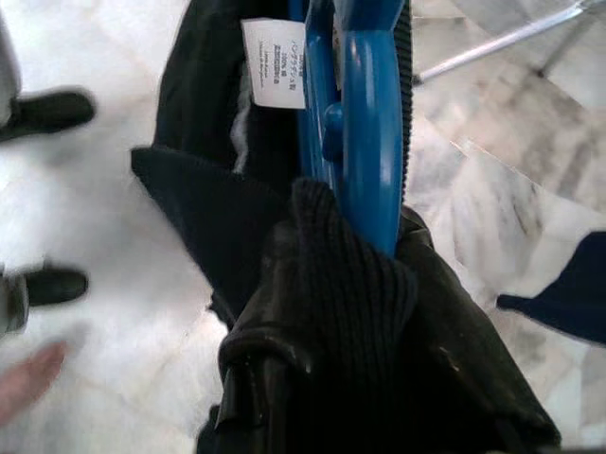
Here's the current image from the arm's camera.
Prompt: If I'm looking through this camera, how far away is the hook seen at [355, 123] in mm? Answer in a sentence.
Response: Looking through the camera, the hook seen at [355, 123] is about 64 millimeters away.

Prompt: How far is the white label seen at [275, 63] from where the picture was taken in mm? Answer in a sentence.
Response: Seen from the camera, the white label seen at [275, 63] lies at a depth of 146 millimeters.

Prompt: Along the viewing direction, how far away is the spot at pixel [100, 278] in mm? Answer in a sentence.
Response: The estimated depth of the spot at pixel [100, 278] from the camera is 668 millimeters.

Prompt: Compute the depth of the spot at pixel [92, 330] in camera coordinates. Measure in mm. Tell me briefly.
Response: The spot at pixel [92, 330] sits 657 millimeters from the camera.

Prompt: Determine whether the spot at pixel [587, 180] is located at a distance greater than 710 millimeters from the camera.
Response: yes

